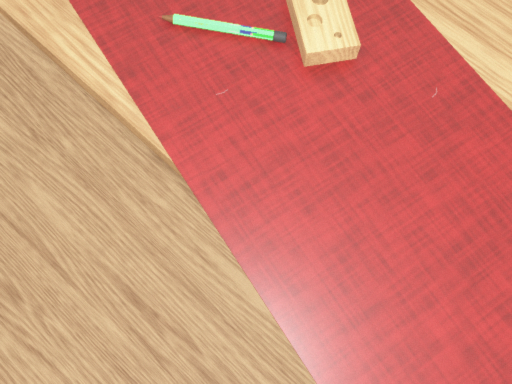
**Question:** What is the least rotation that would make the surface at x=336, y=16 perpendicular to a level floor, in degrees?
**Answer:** 90

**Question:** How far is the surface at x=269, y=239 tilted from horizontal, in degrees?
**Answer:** 0

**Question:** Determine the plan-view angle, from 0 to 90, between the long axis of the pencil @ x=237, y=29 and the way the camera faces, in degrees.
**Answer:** 84

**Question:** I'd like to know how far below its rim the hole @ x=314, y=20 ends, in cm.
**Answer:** 0.7

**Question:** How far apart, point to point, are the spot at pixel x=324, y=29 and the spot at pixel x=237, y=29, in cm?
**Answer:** 8.1

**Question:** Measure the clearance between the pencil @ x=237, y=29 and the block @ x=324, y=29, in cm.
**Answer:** 0.9

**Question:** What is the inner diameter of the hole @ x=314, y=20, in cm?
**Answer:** 1.5

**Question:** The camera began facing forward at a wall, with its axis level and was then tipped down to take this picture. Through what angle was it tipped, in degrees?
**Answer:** 70

